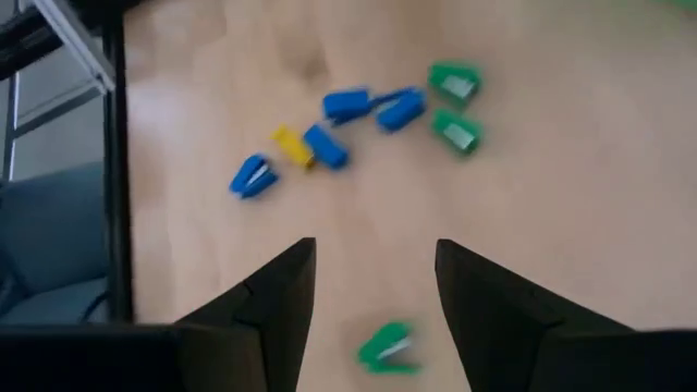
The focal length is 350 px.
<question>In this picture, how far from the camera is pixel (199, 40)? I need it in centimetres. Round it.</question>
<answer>Its depth is about 38 centimetres.</answer>
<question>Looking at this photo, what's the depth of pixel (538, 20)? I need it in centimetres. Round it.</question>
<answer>Maybe 26 centimetres.</answer>
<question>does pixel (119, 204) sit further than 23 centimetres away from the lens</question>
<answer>Yes</answer>
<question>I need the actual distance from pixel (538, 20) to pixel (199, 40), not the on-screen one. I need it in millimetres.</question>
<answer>My estimate is 325 millimetres.</answer>
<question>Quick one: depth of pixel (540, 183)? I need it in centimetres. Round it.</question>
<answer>About 23 centimetres from the camera.</answer>
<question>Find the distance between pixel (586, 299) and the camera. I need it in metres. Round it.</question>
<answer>Pixel (586, 299) sits about 0.21 metres away.</answer>
